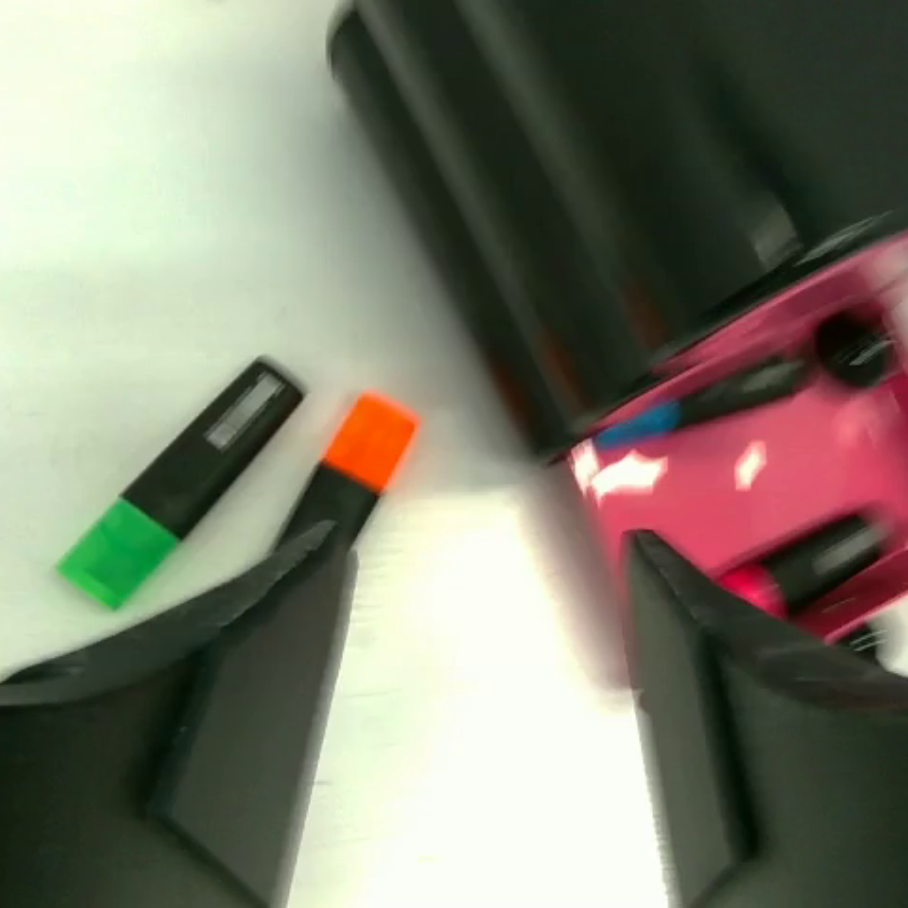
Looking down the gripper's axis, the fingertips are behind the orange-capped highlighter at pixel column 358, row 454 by 3.9 in.
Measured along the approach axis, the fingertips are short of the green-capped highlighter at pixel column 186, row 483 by 3.2 in.
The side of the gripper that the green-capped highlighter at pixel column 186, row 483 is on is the left.
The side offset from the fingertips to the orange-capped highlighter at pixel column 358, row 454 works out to 2.1 in left.
